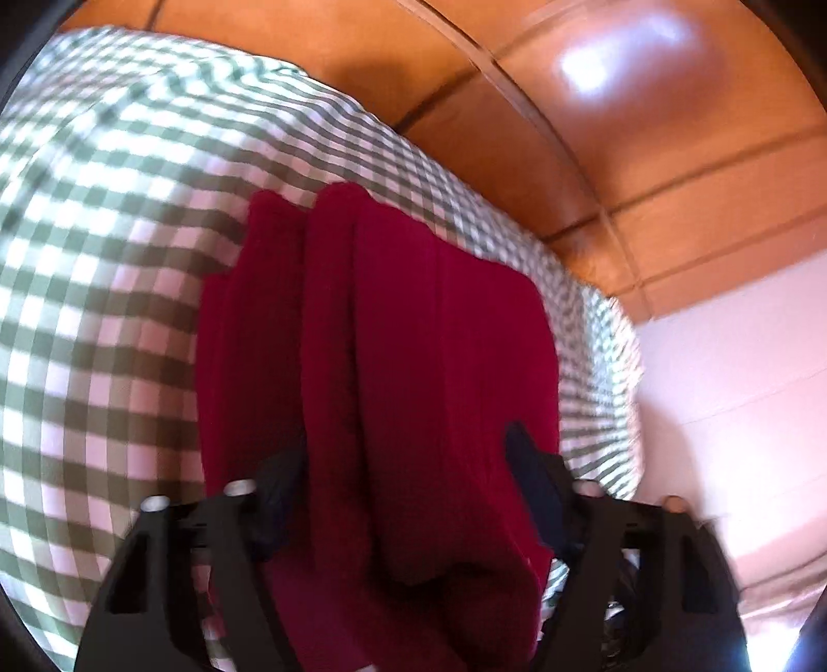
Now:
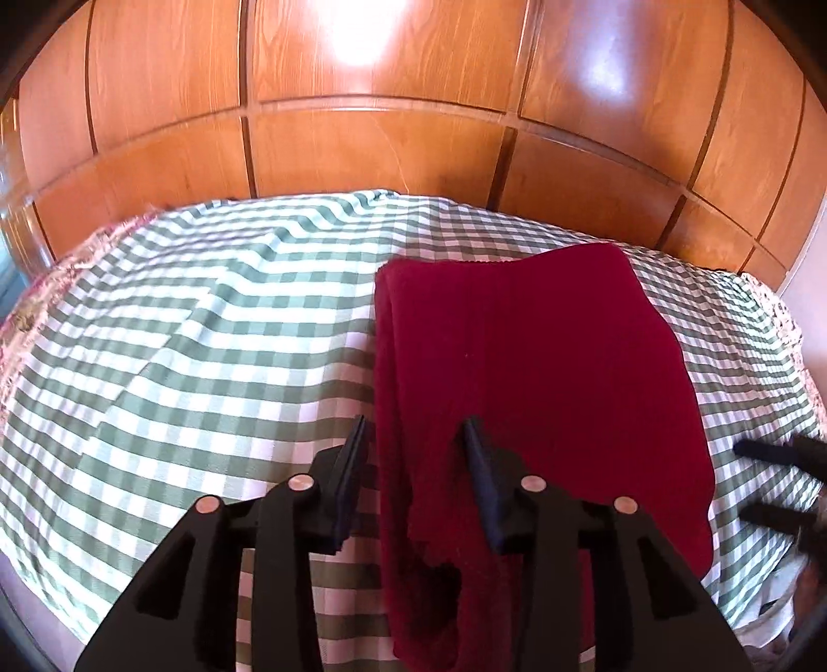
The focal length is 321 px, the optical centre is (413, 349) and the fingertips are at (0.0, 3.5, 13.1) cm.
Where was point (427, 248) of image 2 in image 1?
[302, 156]
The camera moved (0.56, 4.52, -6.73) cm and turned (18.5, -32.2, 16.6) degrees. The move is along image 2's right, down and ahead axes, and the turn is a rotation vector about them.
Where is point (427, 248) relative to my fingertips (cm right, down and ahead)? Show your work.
In image 1: (302, 156)
Lens distortion: too large to triangulate
Estimated depth ≈ 32.5 cm
Right of the camera ≈ 1.5 cm
Down from the camera ≈ -10.5 cm
From the fingertips = (right, down, depth) - fingertips = (1.5, -10.5, 32.5) - (0.0, 3.5, 13.1) = (1.5, -14.0, 19.4) cm
Between the fingers? no
